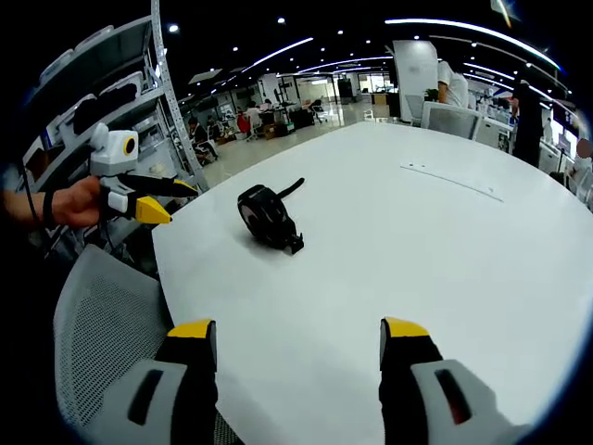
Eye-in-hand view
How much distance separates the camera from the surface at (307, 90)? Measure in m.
That's 5.045 m.
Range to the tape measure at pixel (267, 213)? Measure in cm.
The camera is 27.3 cm from the tape measure at pixel (267, 213).
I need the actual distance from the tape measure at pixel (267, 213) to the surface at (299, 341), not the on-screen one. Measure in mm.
roughly 173 mm
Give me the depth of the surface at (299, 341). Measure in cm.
I'd estimate 18.3 cm.
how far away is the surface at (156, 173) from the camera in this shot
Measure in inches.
Roughly 32.7 in from the viewpoint.
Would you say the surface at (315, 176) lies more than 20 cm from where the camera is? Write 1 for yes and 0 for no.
1
